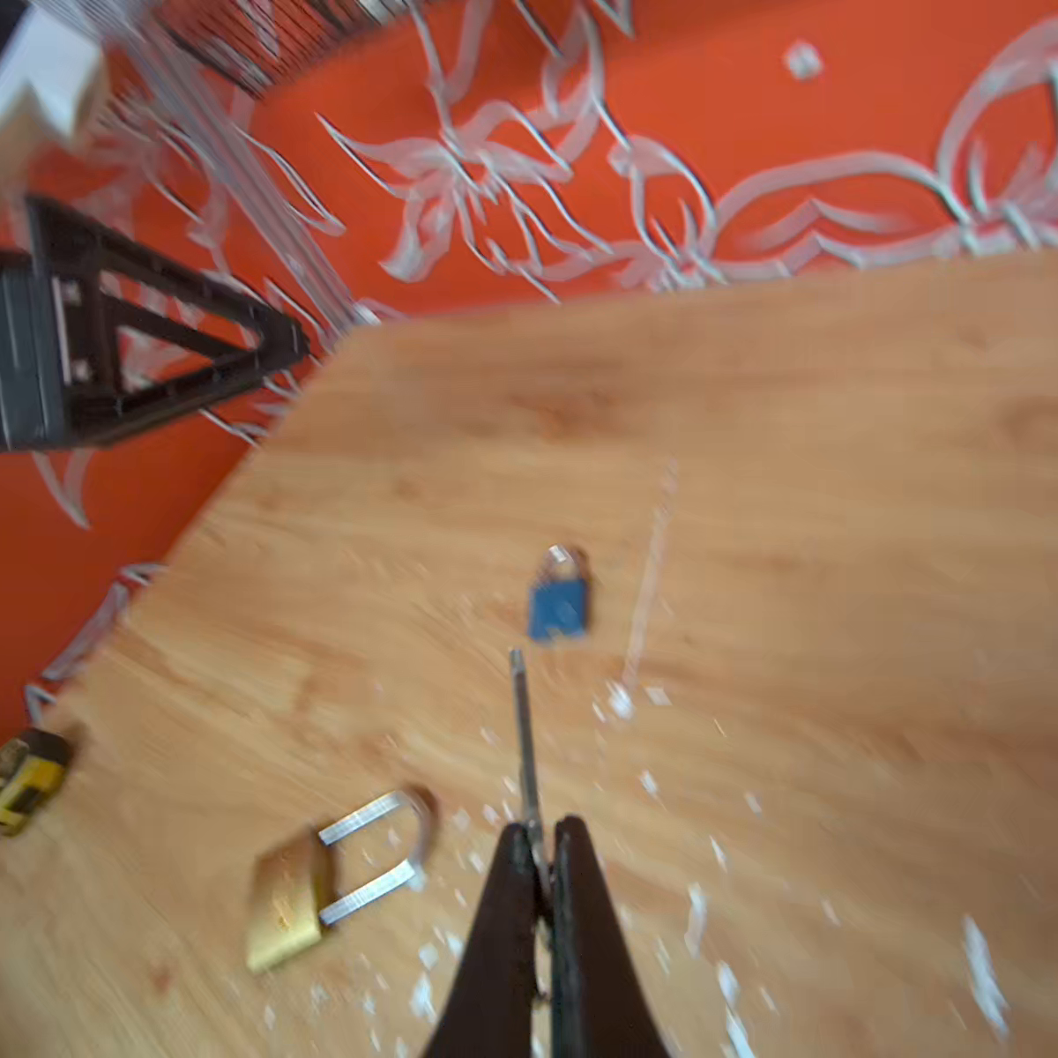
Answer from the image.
- Looking at the picture, what's the actual width of the brass padlock @ (296, 909), in inches?
- Around 2.0 inches, I'd say.
- What does the brass padlock @ (296, 909) measure lengthwise, in inches?
- Around 4.5 inches long.
- Please tell me the depth of the brass padlock @ (296, 909) as seen from the camera. Use inches.
- I'd say 12.7 inches.
- Work out how far the blue padlock @ (561, 585) is from the camera's viewpoint. Use inches.
- Depth: 15.0 inches.
